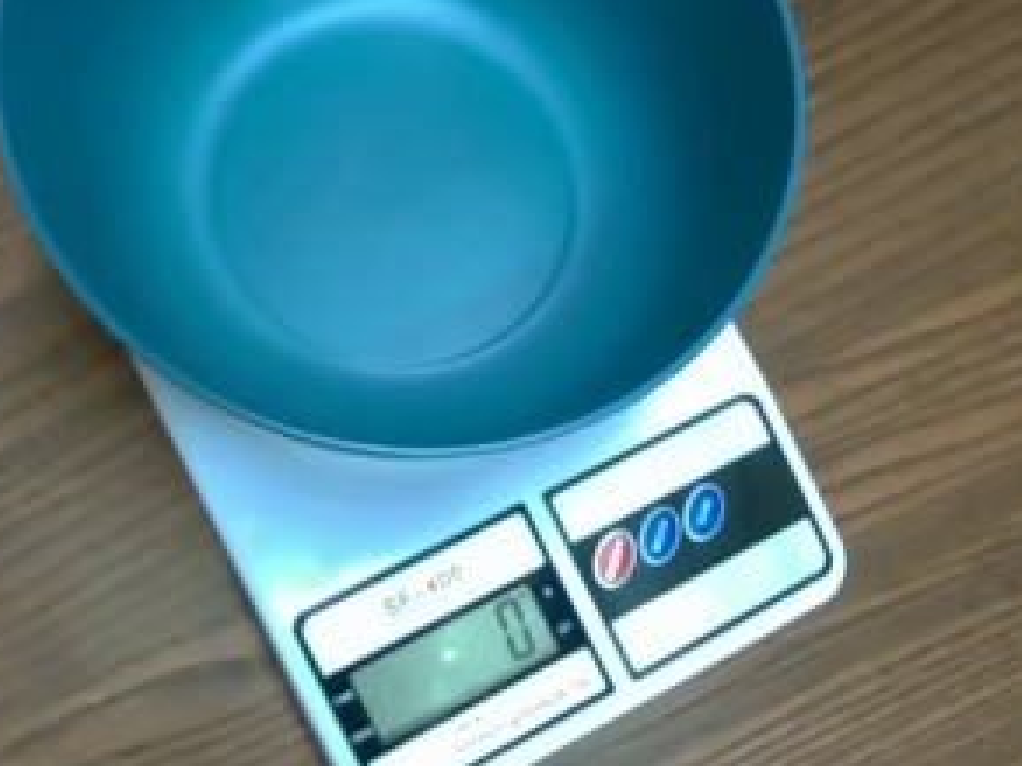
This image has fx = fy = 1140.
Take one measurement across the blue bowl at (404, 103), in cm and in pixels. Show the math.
Physical span ≈ 16.0 cm
Edges: (8, 166), (799, 166)
Apparent span = 799 − 8 = 791 px
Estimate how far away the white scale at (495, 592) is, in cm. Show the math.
Physical span ≈ 15.0 cm
Edges: (258, 609), (756, 369)
Apparent span = √((756 − 258)² + (609 − 369)²) = 553 px
Depth = focal length × physical span ÷ apparent span = 1140 × 15.0 ÷ 553 = 30.9 cm
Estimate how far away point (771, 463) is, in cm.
31.7
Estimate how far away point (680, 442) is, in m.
0.312
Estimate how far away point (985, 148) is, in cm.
37.1
